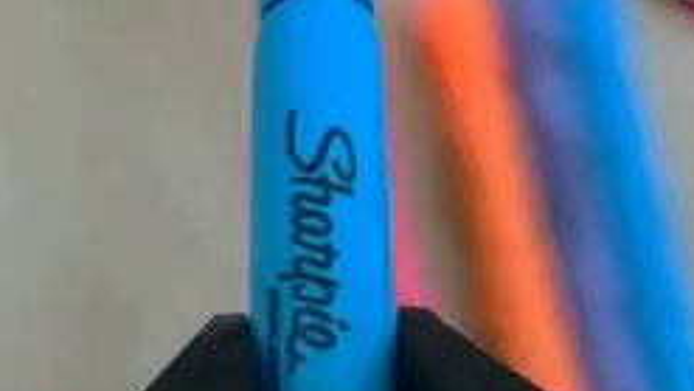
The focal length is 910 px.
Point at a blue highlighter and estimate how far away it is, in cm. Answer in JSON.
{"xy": [318, 218], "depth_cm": 9.8}
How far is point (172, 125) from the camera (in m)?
0.22
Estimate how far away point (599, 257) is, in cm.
21.7
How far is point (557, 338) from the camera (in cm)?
20.9
